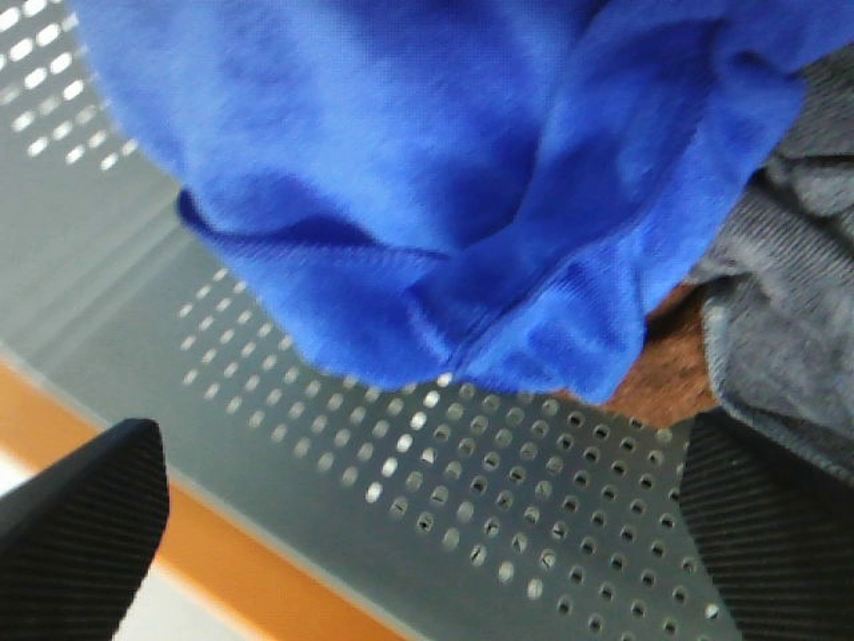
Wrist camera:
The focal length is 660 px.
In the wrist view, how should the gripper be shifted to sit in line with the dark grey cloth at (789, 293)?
98 mm right, then 9 mm up
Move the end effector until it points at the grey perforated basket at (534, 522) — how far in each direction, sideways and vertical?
39 mm right, then 83 mm down
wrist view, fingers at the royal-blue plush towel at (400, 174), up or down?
up
